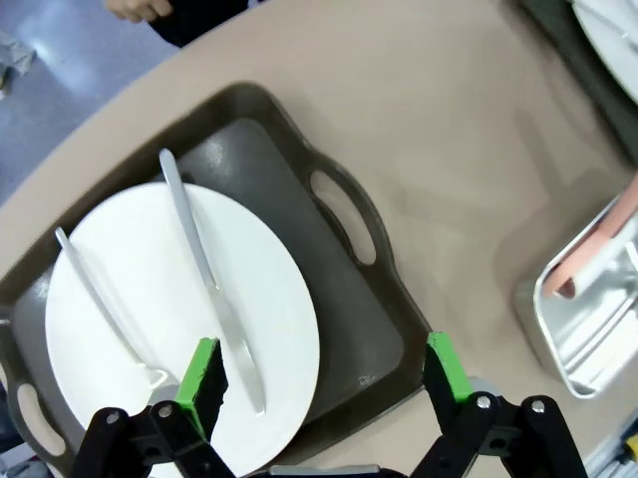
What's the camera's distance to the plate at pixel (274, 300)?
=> 10.5 in.
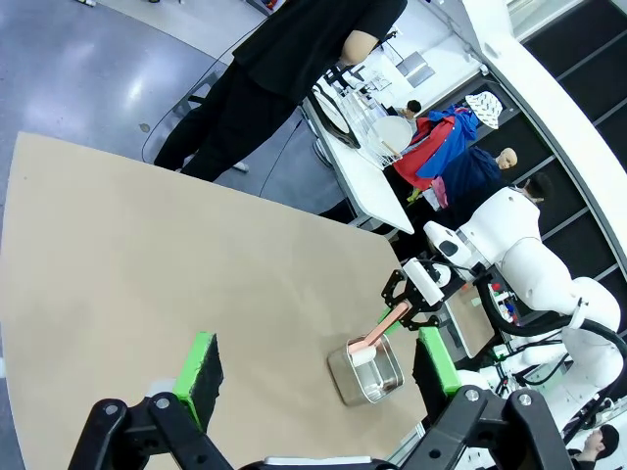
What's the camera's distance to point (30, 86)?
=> 52.0 in.
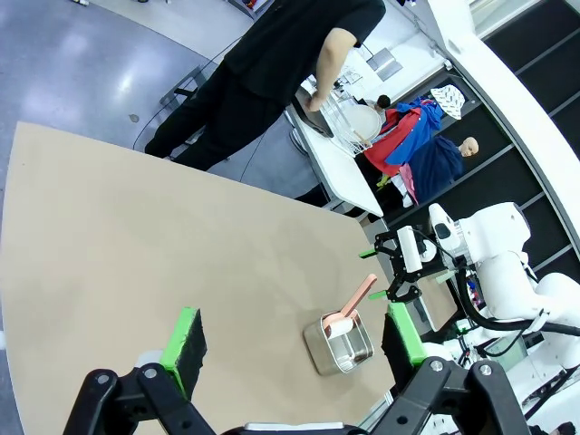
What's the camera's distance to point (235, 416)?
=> 16.1 in.
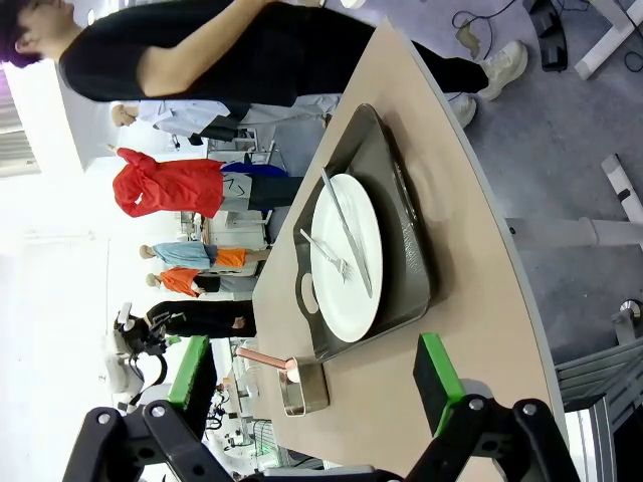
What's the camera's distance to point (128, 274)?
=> 163.3 in.
